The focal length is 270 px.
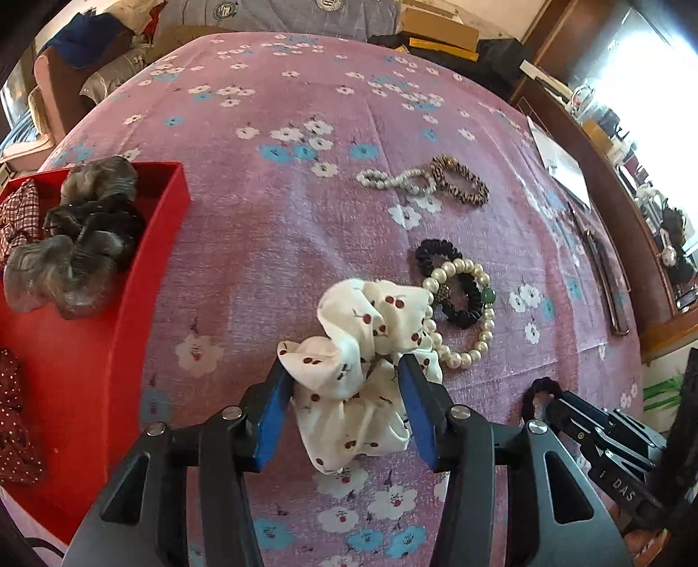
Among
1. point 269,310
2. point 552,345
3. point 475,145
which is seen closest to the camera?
point 269,310

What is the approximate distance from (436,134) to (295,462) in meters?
0.33

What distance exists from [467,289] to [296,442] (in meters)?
0.14

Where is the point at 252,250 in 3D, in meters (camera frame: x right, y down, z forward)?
(-0.056, -0.024, 0.150)

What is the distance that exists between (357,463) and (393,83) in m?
0.44

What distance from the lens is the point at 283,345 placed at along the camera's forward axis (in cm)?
11.3

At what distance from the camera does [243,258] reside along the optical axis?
0.15 meters

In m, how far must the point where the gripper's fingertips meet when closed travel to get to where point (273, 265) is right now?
0.07

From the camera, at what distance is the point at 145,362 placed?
0.11 meters

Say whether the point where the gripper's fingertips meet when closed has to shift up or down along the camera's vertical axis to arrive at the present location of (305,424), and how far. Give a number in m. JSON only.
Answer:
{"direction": "down", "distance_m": 0.021}

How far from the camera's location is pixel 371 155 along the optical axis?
21.0 cm

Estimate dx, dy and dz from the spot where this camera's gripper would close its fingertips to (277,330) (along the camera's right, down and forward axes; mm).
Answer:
(-36, -14, 5)

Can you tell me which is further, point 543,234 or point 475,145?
point 475,145

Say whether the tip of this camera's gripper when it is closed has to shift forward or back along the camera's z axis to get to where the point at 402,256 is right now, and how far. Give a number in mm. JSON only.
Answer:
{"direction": "forward", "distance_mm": 43}

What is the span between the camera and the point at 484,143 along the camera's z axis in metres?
0.28

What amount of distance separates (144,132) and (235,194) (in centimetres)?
14.9

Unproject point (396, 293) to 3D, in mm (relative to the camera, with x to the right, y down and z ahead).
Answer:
(22, 1, 117)

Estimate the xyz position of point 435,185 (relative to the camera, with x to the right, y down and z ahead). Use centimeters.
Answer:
(7.6, -9.2, 21.2)

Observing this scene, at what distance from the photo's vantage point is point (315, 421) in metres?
0.10

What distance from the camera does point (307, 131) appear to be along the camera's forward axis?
20.6 centimetres

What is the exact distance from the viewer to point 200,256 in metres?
0.14

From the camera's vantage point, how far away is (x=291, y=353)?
0.10 metres

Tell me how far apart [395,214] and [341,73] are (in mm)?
271

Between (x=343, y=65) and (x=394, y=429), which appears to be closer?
(x=394, y=429)

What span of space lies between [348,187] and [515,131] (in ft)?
1.35

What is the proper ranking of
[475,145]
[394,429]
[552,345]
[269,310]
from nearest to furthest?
[394,429], [269,310], [552,345], [475,145]
